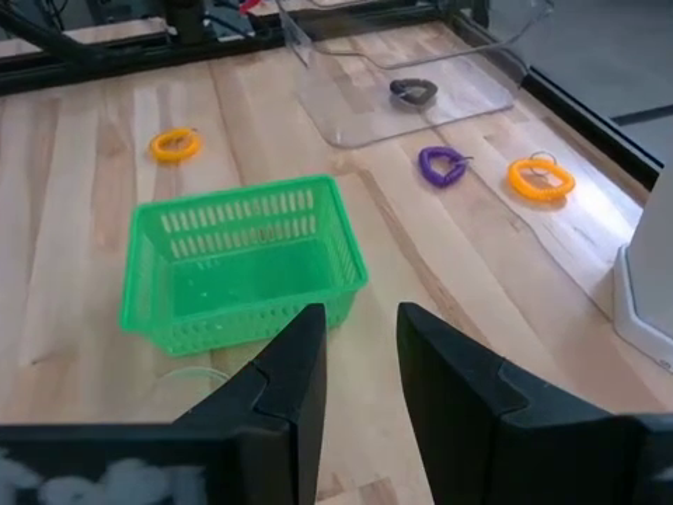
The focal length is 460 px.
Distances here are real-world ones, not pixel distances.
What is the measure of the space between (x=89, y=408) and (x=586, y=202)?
42.6 cm

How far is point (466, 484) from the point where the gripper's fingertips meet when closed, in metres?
0.044

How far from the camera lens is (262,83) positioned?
0.572 m

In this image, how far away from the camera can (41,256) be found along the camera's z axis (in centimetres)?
37.9

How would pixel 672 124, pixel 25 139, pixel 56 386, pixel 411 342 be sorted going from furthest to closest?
1. pixel 672 124
2. pixel 25 139
3. pixel 56 386
4. pixel 411 342

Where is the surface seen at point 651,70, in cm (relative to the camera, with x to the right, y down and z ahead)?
(163.4, -94.2, 236.9)

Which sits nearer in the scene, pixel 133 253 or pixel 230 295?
pixel 133 253

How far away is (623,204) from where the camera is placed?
0.406 metres

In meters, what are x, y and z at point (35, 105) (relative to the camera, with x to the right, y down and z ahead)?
(-0.370, -0.180, 0.548)

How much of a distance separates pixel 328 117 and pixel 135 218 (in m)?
0.223

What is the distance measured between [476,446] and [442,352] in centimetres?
1.7

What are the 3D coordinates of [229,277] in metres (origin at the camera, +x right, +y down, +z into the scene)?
(-0.085, 0.019, 0.358)

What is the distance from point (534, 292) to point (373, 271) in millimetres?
122

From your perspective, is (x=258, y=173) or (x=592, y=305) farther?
(x=258, y=173)

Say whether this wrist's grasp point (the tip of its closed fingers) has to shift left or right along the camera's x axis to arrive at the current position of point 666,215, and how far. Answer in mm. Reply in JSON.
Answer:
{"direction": "right", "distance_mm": 188}

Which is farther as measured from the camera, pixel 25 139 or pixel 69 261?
pixel 25 139

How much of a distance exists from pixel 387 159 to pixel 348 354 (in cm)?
22.3

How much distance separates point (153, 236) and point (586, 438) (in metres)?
0.338

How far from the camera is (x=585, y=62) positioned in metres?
2.446

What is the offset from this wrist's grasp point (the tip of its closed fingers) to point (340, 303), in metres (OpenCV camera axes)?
(-0.006, 0.015, 0.187)

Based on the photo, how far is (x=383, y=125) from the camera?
0.467m

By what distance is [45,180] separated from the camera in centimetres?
44.9

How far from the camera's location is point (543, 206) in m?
0.407

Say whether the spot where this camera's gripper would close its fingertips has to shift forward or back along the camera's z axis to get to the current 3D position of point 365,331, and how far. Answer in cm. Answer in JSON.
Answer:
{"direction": "forward", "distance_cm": 21.5}

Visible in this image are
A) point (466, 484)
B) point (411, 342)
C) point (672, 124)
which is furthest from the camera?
point (672, 124)

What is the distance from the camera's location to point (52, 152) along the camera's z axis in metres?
0.482

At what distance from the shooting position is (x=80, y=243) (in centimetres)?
38.9
